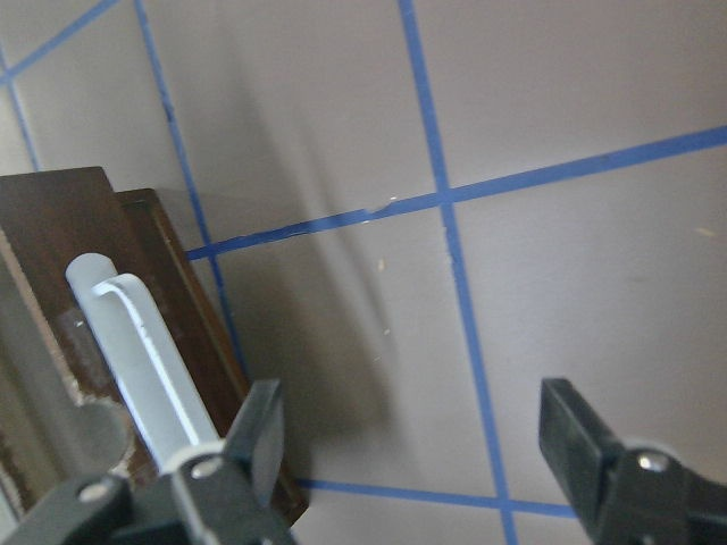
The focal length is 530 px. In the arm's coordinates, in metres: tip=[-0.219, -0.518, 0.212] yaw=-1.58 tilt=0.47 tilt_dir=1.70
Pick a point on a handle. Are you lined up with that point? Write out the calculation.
Handle: at (142, 359)
Spot straight below the gripper: (542, 253)
Offset right in the picture ≈ -0.198 m
Offset up in the picture ≈ -0.051 m
Picture right, in the arm's axes = (cos(yaw), sin(yaw)) = (cos(-1.58), sin(-1.58)) = (-0.009, -1.000)
Picture up, in the arm's axes = (-sin(yaw), cos(yaw)) = (1.000, -0.009)
Move = offset right × picture right + offset up × picture up = -0.198 × (-0.009, -1.000) + (-0.051) × (1.000, -0.009) = (-0.049, 0.198) m
Goal = tip + move = (-0.219, -0.518) + (-0.049, 0.198) = (-0.268, -0.320) m
Distance to move = √((-0.049)² + 0.198²) = 0.204 m
Lined up (within 0.02 m)? 0.204 ≥ 0.02, so no
